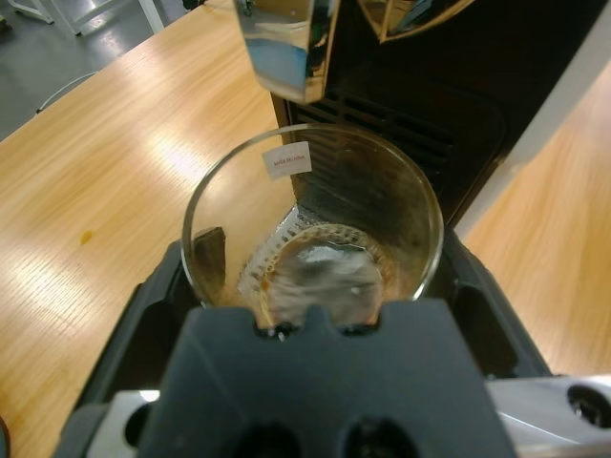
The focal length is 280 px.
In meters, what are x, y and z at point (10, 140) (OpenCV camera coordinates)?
(-0.309, -0.109, 0.278)

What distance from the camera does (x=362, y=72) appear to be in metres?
0.080

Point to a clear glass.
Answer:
(313, 224)

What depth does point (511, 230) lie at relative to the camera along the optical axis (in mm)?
188

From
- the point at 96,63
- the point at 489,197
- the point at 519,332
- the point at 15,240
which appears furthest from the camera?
the point at 96,63

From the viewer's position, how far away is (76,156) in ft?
0.844

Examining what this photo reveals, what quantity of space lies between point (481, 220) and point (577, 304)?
0.236 ft

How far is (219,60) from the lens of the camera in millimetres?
306

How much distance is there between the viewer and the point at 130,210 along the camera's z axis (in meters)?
0.223

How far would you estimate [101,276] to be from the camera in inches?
7.80

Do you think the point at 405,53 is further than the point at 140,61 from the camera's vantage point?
No

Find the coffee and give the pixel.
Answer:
(319,277)

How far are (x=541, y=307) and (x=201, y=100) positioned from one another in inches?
12.68

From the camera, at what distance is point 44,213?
9.03 inches

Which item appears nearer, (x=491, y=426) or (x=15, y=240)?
(x=491, y=426)

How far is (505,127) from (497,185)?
37 mm

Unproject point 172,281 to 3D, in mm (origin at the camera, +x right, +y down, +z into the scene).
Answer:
(-41, 10, 83)

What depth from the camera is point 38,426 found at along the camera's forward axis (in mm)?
156

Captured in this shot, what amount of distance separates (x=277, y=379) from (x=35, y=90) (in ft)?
8.493
